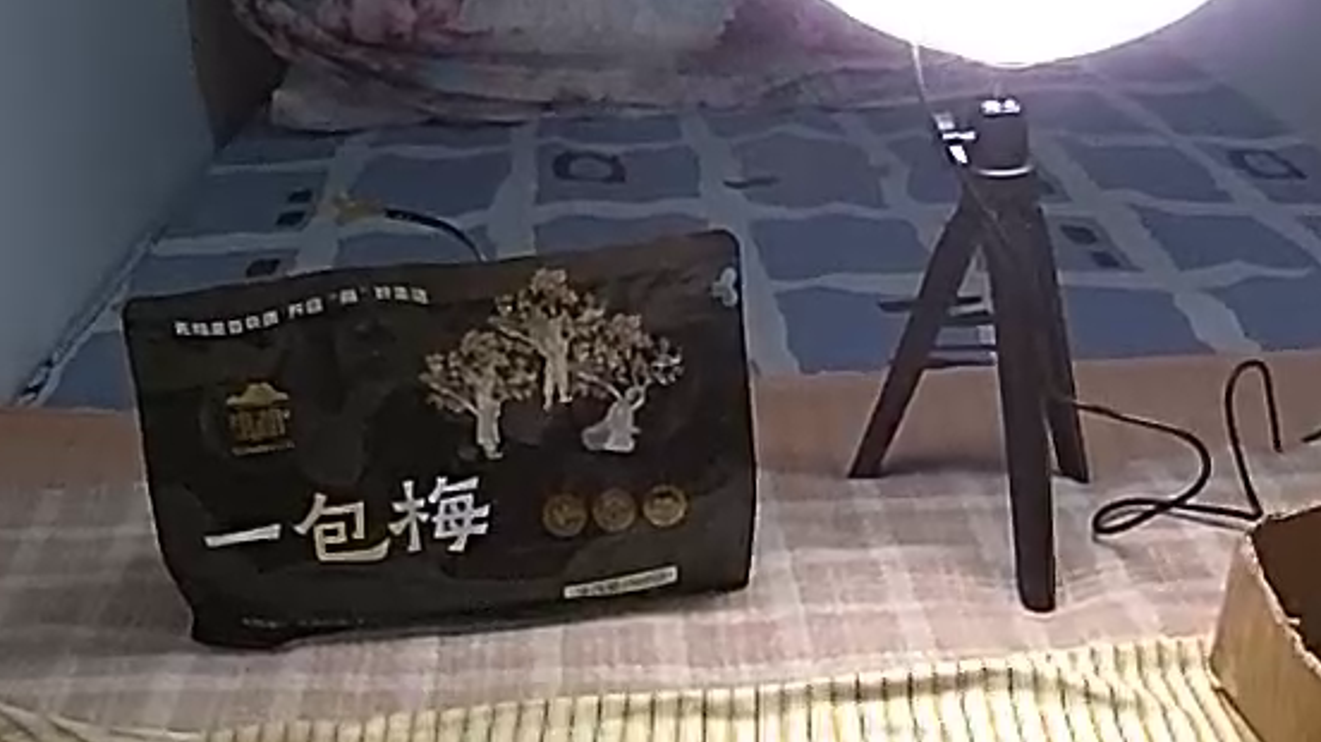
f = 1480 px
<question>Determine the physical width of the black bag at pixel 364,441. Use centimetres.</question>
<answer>About 14.3 centimetres across.</answer>
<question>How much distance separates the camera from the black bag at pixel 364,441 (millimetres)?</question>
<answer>558 millimetres from the camera.</answer>
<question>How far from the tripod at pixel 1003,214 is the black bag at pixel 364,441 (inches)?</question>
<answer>Best guess: 10.6 inches.</answer>
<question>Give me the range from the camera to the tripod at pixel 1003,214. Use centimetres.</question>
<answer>I'd estimate 58.0 centimetres.</answer>
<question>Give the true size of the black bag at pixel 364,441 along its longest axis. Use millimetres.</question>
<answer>Somewhere around 235 millimetres.</answer>
